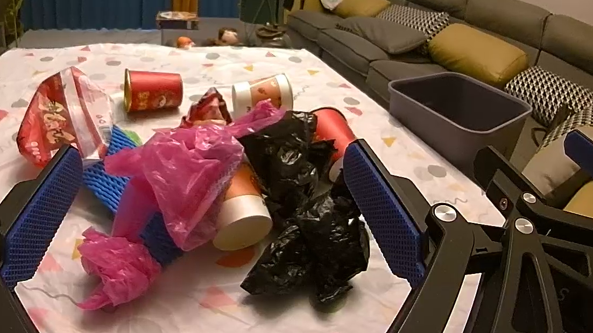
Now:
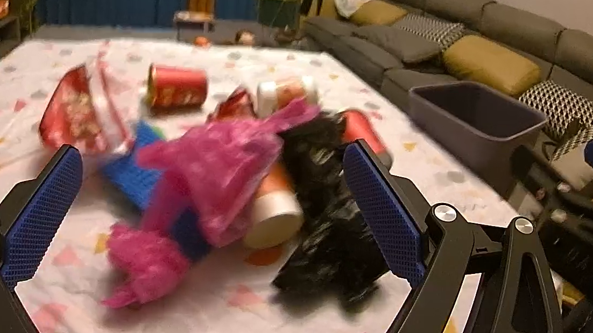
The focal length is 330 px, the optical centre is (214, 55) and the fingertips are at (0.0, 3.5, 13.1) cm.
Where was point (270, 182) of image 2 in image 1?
[238, 185]
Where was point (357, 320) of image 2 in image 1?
[330, 320]
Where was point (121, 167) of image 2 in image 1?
[95, 173]
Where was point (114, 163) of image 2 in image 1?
[89, 169]
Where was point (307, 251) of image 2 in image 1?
[275, 253]
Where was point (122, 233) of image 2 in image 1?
[94, 239]
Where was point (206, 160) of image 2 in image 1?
[168, 167]
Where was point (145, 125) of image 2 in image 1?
[119, 131]
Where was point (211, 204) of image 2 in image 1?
[174, 210]
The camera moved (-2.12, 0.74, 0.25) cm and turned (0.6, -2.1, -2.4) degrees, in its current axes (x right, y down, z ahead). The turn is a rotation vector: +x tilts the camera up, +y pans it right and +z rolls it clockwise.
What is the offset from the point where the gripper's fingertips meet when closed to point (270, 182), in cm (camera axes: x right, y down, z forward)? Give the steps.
Match in image 1: (238, 185)
Lens distortion: too large to triangulate
Estimated depth ≈ 24.1 cm
Right of the camera ≈ 4.4 cm
Down from the camera ≈ 9.9 cm
Offset = (right, down, depth) − fingertips = (4.4, 9.9, 24.1) − (0.0, 3.5, 13.1) = (4.4, 6.4, 11.0) cm
Would the fingertips close on that exact spot? no
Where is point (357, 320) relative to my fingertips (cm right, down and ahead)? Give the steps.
Match in image 1: (330, 320)
Lens distortion: too large to triangulate
Estimated depth ≈ 16.3 cm
Right of the camera ≈ 10.5 cm
Down from the camera ≈ 19.4 cm
Offset = (right, down, depth) − fingertips = (10.5, 19.4, 16.3) − (0.0, 3.5, 13.1) = (10.5, 15.9, 3.2) cm
Would the fingertips close on that exact spot? no
